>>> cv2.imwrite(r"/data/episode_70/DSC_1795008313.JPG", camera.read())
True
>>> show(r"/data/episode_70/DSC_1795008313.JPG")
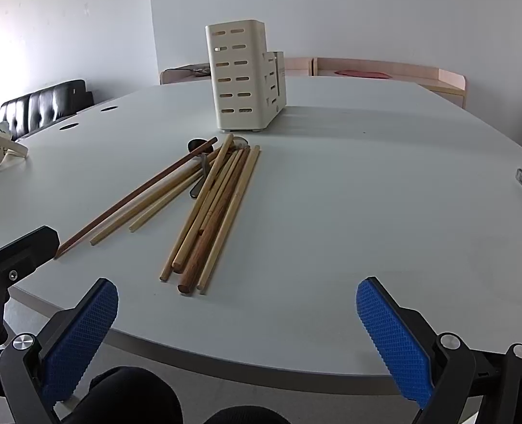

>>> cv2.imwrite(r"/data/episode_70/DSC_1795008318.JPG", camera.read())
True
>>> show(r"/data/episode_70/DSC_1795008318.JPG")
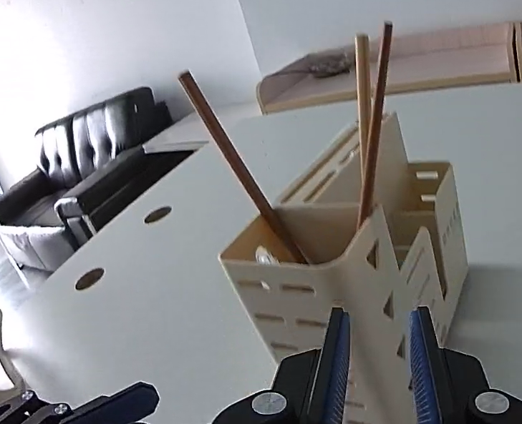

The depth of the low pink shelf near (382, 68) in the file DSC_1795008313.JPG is 1446 millimetres.
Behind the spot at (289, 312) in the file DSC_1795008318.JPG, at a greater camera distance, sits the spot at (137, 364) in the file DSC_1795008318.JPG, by 225 millimetres.
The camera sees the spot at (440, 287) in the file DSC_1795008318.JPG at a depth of 301 millimetres.
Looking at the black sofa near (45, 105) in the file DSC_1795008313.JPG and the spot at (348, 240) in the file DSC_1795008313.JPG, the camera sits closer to the spot at (348, 240) in the file DSC_1795008313.JPG.
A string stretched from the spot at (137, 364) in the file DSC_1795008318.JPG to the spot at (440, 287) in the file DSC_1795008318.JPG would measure 325 millimetres.
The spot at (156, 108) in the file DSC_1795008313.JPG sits 676 millimetres from the camera.
